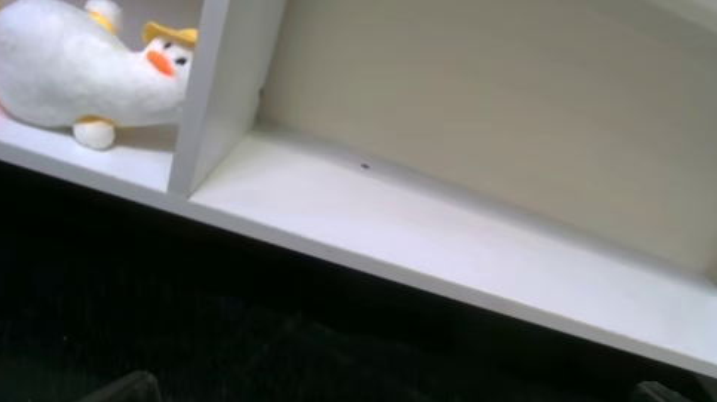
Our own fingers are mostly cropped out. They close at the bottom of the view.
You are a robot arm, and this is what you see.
In the plane normal to the approach direction, the tool must move to align with the plush duck at (x=67, y=80) by 203 mm to the left and 18 mm up.
The end effector points straight at the orange beak at (x=153, y=55) after shifting 158 mm to the left and 29 mm up.
